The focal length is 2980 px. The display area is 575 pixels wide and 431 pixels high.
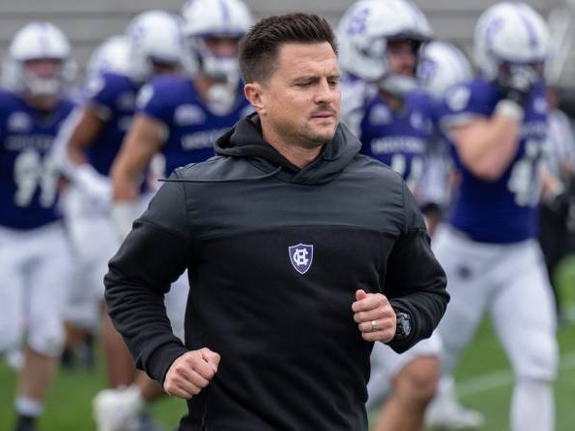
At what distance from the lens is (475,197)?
43.2ft

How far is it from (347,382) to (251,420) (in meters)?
0.29

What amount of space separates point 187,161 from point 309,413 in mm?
6003

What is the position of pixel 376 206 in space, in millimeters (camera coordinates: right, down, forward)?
(220, -23, 7382)

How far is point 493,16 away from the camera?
1316 cm

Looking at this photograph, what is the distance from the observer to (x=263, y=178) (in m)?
7.29

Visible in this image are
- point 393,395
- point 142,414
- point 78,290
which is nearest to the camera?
point 393,395

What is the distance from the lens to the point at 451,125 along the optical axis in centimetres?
1289

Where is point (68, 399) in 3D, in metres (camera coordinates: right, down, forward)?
(-1.27, 1.07, 17.32)

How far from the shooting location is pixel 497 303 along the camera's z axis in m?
12.9

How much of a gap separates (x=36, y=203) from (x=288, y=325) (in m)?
8.36

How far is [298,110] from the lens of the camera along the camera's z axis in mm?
7262

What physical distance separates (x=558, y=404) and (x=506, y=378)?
2066mm

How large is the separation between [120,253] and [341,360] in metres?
0.61

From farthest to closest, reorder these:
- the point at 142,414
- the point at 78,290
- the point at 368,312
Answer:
the point at 78,290
the point at 142,414
the point at 368,312

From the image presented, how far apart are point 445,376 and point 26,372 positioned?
207cm

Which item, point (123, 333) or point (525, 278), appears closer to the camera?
point (123, 333)

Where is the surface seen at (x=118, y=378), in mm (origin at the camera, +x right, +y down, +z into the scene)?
(-843, 814, 14898)

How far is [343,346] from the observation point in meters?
7.25

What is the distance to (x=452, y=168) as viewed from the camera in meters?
14.5

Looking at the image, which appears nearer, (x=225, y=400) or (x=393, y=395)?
(x=225, y=400)

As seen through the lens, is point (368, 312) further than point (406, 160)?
No

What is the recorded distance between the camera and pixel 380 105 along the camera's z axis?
11997 millimetres
